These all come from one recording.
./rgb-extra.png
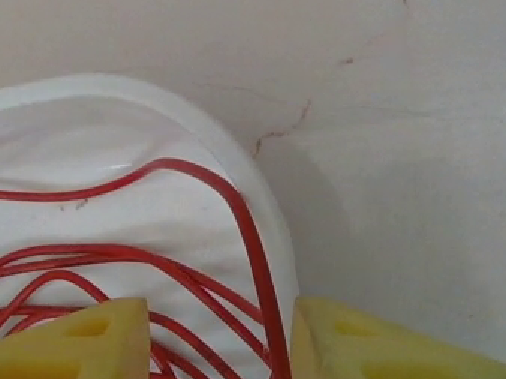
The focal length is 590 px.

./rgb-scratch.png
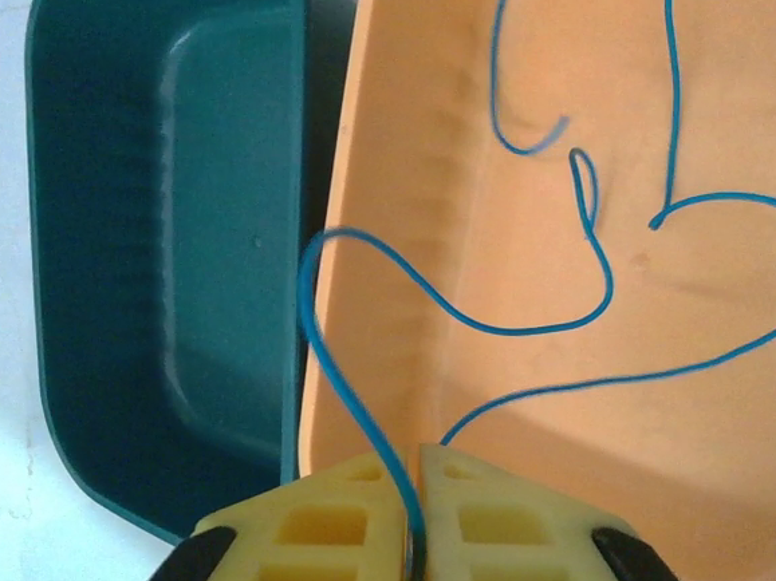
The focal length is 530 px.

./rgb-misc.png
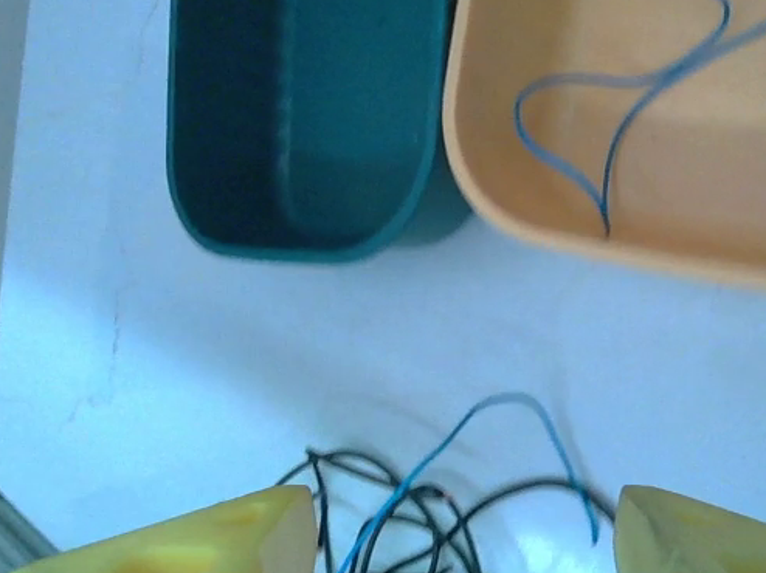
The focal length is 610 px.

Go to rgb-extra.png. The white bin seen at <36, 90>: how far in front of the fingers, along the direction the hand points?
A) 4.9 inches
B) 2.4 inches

B) 2.4 inches

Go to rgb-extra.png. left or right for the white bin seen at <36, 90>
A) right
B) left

B) left

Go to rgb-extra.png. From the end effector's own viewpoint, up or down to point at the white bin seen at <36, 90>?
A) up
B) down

A) up

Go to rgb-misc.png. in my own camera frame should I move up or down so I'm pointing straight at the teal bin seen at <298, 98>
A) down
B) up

B) up

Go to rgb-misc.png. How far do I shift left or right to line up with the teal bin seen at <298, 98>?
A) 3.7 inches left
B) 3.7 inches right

A) 3.7 inches left

